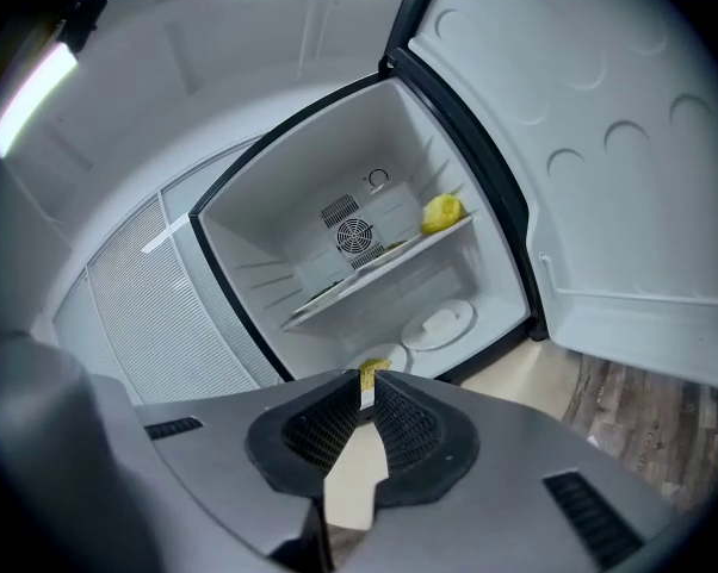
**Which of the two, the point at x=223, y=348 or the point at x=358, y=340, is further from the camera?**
The point at x=223, y=348

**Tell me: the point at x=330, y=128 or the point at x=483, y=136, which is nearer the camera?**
The point at x=483, y=136

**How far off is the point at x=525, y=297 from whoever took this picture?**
0.209 metres

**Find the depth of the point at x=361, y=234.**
0.405 metres

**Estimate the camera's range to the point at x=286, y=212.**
0.394 metres

